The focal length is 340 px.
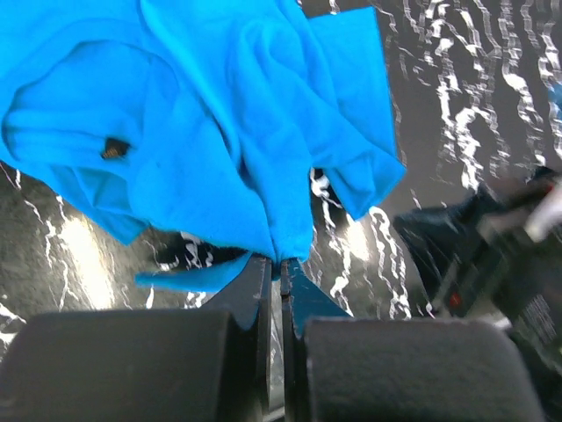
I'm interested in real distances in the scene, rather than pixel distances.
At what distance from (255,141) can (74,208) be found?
6.37 inches

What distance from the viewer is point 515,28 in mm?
376

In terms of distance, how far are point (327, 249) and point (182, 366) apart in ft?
0.994

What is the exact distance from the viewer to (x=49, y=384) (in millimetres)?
29

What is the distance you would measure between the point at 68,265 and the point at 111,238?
3.9cm

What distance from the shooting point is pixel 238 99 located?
23.4cm

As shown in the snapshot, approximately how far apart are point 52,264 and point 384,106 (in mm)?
319

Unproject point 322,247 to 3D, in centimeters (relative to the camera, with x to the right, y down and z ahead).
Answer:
(3.9, 3.2, 33.5)

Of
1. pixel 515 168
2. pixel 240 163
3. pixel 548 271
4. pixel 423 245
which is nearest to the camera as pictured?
pixel 548 271

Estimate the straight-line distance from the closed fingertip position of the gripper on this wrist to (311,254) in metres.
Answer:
0.187

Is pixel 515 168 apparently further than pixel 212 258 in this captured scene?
Yes

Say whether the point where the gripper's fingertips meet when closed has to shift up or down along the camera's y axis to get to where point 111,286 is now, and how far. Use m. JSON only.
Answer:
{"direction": "down", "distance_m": 0.040}

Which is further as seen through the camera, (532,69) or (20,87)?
(532,69)

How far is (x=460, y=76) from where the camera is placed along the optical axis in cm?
36.1

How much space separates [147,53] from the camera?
242mm

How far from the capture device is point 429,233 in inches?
9.03

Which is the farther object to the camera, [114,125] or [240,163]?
[114,125]

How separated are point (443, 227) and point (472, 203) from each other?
1.42 inches

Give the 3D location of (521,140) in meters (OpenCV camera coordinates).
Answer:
(0.278, -0.086, 0.395)

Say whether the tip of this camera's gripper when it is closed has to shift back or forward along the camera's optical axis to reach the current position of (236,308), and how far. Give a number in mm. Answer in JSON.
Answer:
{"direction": "back", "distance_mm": 67}

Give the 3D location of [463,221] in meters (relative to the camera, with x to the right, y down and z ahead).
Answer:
(0.099, 0.004, 0.187)

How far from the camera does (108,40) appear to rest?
0.768 ft

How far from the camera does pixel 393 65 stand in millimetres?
337

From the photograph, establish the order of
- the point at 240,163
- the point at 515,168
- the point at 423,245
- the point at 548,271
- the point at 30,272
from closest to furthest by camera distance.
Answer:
the point at 548,271 < the point at 240,163 < the point at 423,245 < the point at 30,272 < the point at 515,168

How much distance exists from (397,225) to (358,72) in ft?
0.503

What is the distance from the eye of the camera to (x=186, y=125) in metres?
0.229

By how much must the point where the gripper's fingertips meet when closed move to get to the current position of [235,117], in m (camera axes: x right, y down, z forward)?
(-0.029, -0.084, 0.080)
